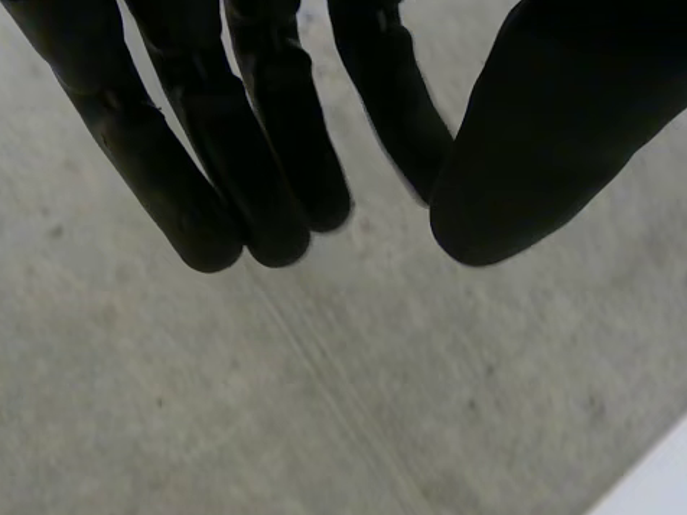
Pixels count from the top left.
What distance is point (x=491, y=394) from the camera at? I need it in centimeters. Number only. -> 55.2
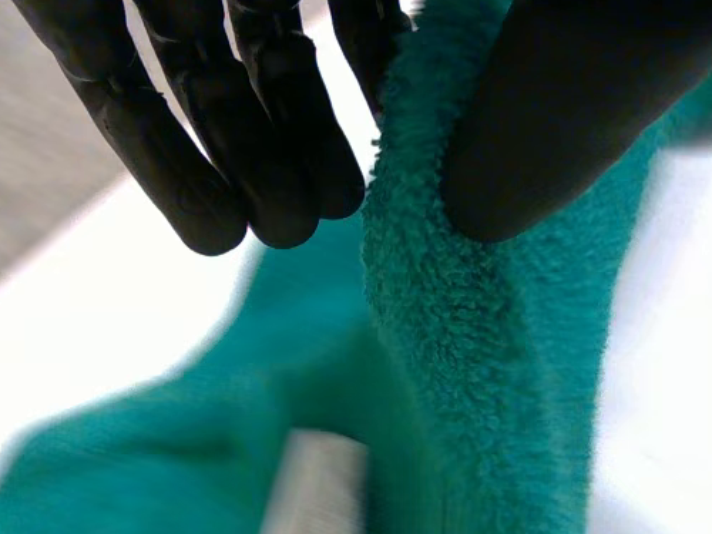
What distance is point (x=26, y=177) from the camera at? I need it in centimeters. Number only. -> 53.9
